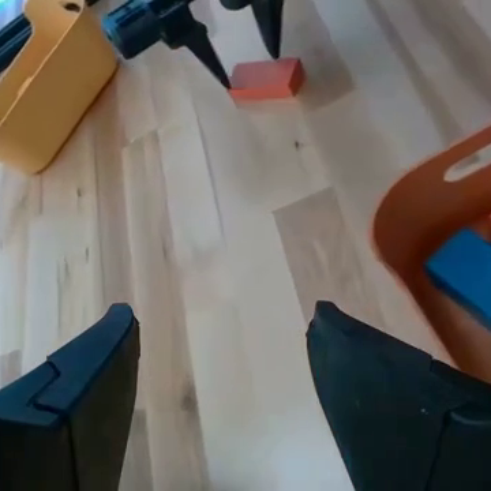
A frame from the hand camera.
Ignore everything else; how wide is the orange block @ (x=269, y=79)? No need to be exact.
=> Approximately 3 cm.
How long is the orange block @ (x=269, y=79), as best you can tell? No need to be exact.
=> Looks like 6 cm.
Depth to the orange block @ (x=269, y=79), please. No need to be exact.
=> Maybe 37 cm.
